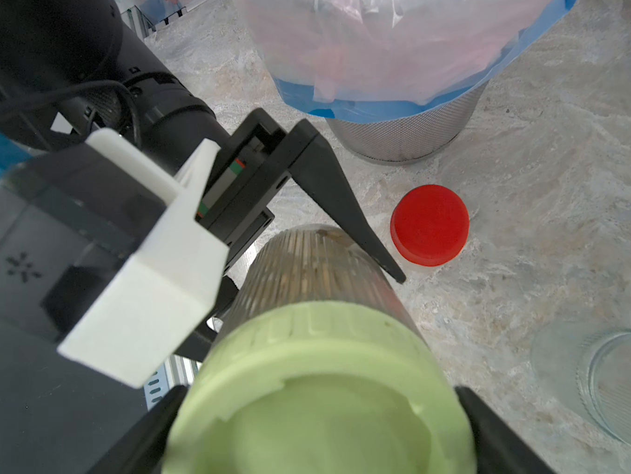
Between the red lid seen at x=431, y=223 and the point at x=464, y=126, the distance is 7.4 inches.
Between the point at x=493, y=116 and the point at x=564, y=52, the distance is 4.7 inches.
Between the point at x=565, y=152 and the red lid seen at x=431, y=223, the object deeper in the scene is the point at x=565, y=152.
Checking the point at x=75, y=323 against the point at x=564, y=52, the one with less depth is the point at x=75, y=323.
